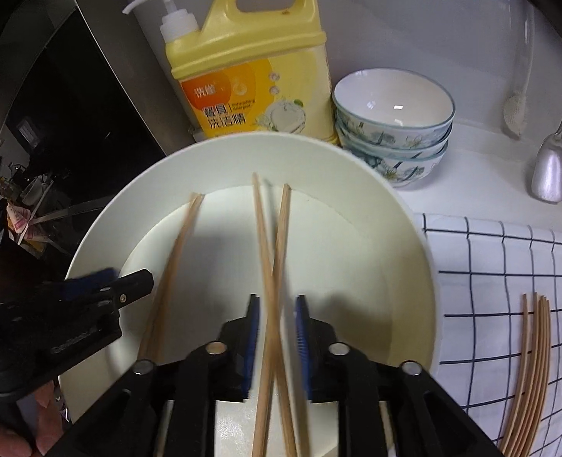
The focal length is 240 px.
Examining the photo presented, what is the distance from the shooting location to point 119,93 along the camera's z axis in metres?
0.183

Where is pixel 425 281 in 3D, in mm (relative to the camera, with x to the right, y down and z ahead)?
(73, 25, 101)

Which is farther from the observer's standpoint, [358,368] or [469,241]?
[469,241]

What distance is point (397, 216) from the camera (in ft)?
0.417

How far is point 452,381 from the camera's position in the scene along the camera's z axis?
0.382ft

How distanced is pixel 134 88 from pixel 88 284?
213mm

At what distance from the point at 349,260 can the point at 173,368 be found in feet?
0.457

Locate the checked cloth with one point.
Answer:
(506, 263)

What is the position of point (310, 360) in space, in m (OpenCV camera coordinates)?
(0.011, 0.045, 0.073)

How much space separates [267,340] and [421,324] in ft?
0.321

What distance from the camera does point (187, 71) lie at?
0.161 meters

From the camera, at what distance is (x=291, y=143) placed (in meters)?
0.183

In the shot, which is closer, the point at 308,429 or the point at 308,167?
the point at 308,429

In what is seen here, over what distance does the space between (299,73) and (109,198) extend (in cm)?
37.4

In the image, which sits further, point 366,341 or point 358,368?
point 366,341

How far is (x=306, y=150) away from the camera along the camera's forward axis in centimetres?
17.8

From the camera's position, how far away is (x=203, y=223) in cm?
22.1

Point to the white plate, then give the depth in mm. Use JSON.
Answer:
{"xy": [352, 225], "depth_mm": 185}

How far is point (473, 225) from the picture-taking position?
171 millimetres
